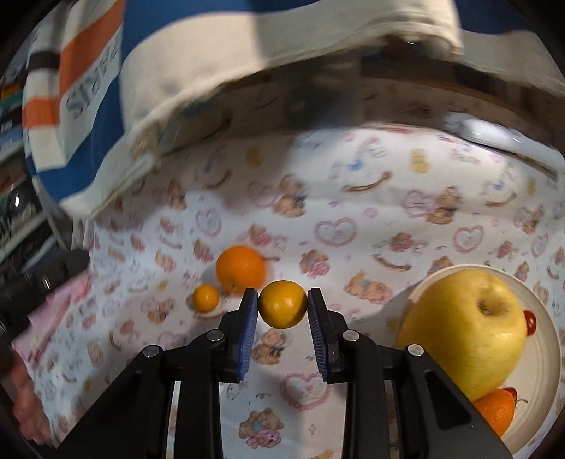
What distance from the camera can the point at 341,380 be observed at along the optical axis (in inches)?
2.57

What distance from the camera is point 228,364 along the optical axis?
6.5 centimetres

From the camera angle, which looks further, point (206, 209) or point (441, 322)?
point (206, 209)

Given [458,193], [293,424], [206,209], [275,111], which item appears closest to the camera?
[293,424]

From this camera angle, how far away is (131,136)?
0.284 ft

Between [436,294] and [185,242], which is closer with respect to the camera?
[436,294]

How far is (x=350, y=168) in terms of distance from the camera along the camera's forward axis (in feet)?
0.494

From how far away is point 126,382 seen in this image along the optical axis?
0.147ft

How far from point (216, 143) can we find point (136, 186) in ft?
0.439

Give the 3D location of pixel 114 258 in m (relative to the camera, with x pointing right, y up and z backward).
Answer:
(-0.307, -0.038, -0.309)

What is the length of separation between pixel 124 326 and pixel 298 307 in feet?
0.716

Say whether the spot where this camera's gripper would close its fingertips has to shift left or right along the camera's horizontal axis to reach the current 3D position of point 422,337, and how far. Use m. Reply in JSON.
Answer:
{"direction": "right", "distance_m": 0.072}

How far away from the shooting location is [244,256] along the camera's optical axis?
0.201 meters

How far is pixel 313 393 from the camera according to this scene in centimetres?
12.5

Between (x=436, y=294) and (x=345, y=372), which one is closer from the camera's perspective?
(x=345, y=372)

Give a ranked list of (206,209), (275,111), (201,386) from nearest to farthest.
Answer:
1. (201,386)
2. (206,209)
3. (275,111)

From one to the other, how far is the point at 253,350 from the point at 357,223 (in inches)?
5.42

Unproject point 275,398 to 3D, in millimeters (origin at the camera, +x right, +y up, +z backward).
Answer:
(-5, -116, -125)

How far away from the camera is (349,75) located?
141mm

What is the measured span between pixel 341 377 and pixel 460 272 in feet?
0.311

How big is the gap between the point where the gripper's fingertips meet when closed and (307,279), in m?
0.091

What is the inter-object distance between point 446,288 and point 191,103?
162 millimetres

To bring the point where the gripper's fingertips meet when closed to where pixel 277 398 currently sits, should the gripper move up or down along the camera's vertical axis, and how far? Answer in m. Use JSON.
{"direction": "down", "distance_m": 0.079}

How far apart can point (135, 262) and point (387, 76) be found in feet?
1.543

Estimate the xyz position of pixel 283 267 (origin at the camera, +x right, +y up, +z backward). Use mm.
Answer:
(1, -30, -224)

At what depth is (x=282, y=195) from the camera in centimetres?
18.1

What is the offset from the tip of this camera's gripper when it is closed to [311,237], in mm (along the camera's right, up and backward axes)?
(25, 37, -63)
